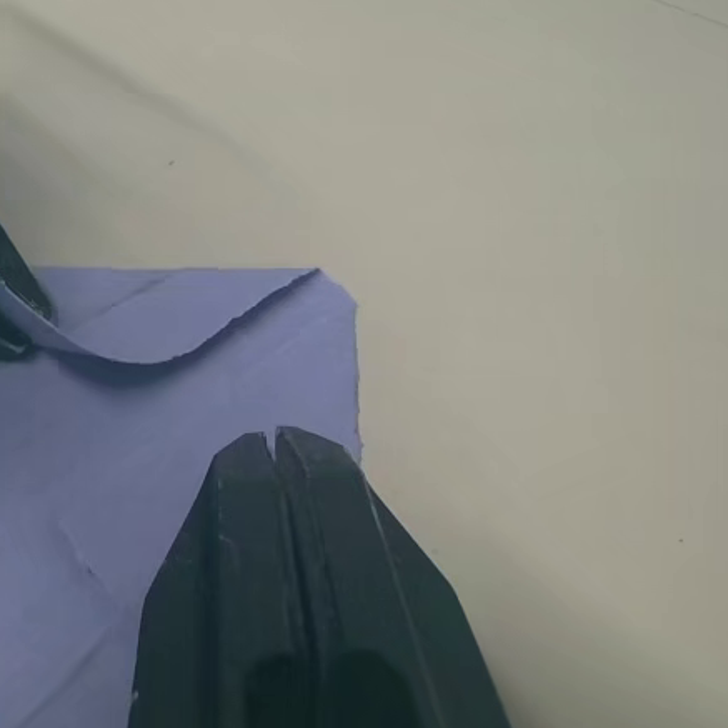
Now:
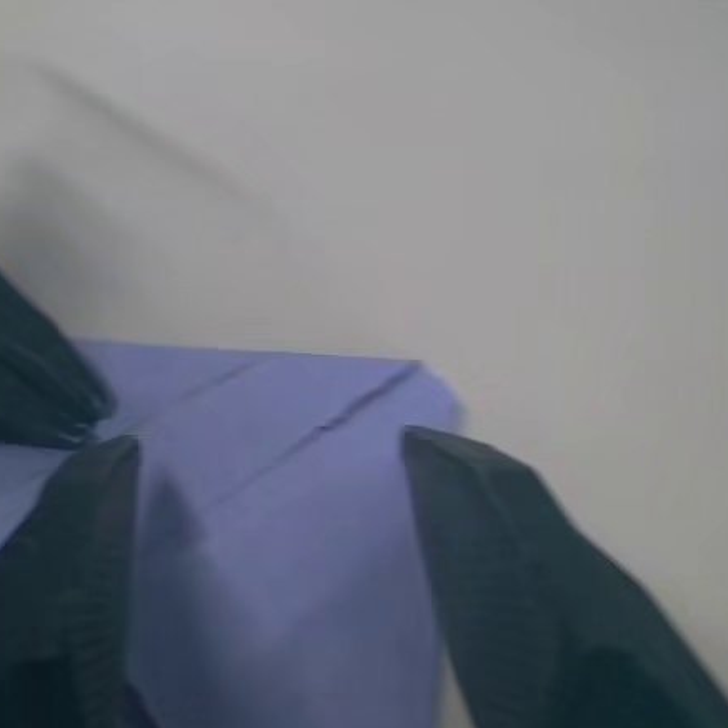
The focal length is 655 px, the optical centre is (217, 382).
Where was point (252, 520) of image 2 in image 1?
[170, 405]
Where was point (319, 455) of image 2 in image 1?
[232, 351]
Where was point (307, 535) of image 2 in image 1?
[221, 418]
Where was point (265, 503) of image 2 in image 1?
[183, 391]
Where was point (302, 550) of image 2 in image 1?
[216, 430]
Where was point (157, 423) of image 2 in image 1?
[82, 321]
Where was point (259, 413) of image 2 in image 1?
[177, 316]
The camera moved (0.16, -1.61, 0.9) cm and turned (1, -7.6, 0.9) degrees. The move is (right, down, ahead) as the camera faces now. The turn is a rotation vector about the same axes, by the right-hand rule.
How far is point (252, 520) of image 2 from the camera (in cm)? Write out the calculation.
Match in image 1: (170, 405)
Lens distortion: small
With the camera's turn undone = (170, 405) rotated by (-1, 7.6, -0.9) degrees = (257, 417)
Disparity in y = 417 - 520 = -103 px
Pixels from centre = 417 - 382 = 35 px
Depth = (focal length * move down - pixels from centre * move ahead) / disparity = (655 * (-1.61) - 35 * 0.9) / (-103) = (-1054.55 - 31.5) / (-103) = -1086.05 / (-103) = 10.5 cm
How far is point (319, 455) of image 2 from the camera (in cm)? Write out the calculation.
Match in image 1: (232, 351)
Lens distortion: small
With the camera's turn undone = (232, 351) rotated by (-1, 7.6, -0.9) degrees = (319, 361)
Disparity in y = 361 - 455 = -94 px
Pixels from centre = 361 - 382 = -21 px
Depth = (focal length * move down - pixels from centre * move ahead) / disparity = (655 * (-1.61) - (-21) * 0.9) / (-94) = (-1054.55 - (-18.9)) / (-94) = -1035.65 / (-94) = 11.0 cm
